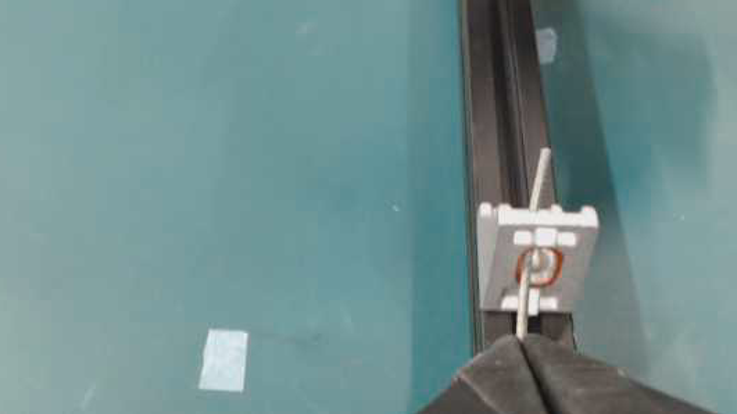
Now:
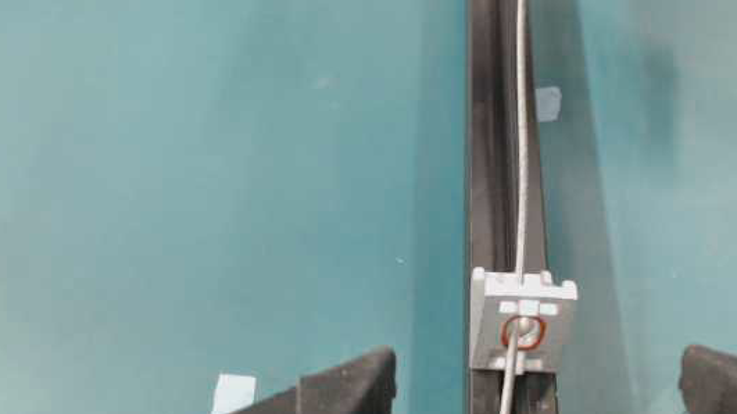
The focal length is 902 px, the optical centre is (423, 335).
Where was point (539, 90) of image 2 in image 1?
[538, 32]
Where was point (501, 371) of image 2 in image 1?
[513, 312]
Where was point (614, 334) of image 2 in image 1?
[624, 276]
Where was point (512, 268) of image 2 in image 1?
[521, 202]
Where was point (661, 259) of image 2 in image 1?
[670, 198]
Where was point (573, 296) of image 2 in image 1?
[594, 223]
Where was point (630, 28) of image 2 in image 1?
out of view
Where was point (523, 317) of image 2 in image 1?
[539, 249]
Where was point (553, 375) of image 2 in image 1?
[569, 315]
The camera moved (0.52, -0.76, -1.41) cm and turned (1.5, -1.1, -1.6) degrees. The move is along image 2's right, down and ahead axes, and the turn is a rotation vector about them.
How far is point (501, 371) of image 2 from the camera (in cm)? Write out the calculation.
Match in image 1: (513, 312)
Lens distortion: small
Without the rotation = (513, 312) rotated by (-1.5, 1.1, 1.6) degrees = (531, 338)
Disparity in y = 338 − 371 = -33 px
Pixels from centre = 338 − 335 = 3 px
Depth = (focal length × move down − pixels from centre × move ahead) ÷ disparity = (902 × (-0.76) − 3 × (-1.41)) ÷ (-33) = (-685.52 − (-4.23)) ÷ (-33) = -681.29 ÷ (-33) = 20.6 cm
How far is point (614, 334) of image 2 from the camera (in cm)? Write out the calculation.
Match in image 1: (624, 276)
Lens distortion: small
Without the rotation = (624, 276) rotated by (-1.5, 1.1, 1.6) degrees = (643, 305)
Disparity in x = 643 − 614 = 29 px
Pixels from centre = 643 − 423 = 220 px
Depth = (focal length × move right − pixels from centre × move ahead) ÷ disparity = (902 × 0.52 − 220 × (-1.41)) ÷ 29 = (469.04 − (-310.2)) ÷ 29 = 779.24 ÷ 29 = 26.9 cm
